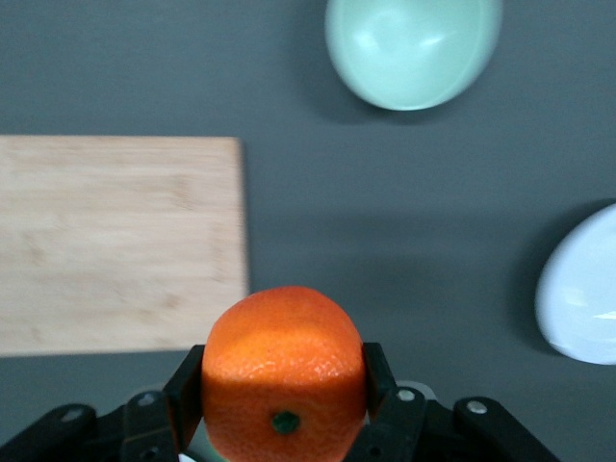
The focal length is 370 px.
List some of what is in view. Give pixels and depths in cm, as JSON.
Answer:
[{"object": "plate", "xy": [580, 294], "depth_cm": 44.0}, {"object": "board", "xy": [121, 240], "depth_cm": 38.5}, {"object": "orange", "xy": [286, 373], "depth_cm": 12.8}, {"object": "mint-green bowl", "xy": [412, 48], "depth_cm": 34.7}]

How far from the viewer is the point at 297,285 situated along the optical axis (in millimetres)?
430

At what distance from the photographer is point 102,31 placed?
0.332 metres

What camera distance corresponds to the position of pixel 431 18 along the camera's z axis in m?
0.336

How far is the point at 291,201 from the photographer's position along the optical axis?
0.398 metres

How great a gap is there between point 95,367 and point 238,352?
405 millimetres

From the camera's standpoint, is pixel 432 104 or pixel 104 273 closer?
pixel 432 104

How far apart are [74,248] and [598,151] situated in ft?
1.873

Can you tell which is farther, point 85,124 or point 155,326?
point 155,326

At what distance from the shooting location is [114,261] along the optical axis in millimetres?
392

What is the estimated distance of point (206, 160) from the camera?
36.5cm

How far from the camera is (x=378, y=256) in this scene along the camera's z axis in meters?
0.427

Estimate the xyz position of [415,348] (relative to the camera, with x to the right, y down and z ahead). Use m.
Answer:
(0.132, 0.144, 0.472)

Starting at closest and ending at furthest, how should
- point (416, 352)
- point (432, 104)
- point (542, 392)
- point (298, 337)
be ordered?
1. point (298, 337)
2. point (432, 104)
3. point (416, 352)
4. point (542, 392)

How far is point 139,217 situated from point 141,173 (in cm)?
4.5

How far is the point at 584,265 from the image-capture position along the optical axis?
1.409 ft

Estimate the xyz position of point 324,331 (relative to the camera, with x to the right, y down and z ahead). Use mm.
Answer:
(5, 36, 140)

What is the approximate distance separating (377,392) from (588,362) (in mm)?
478
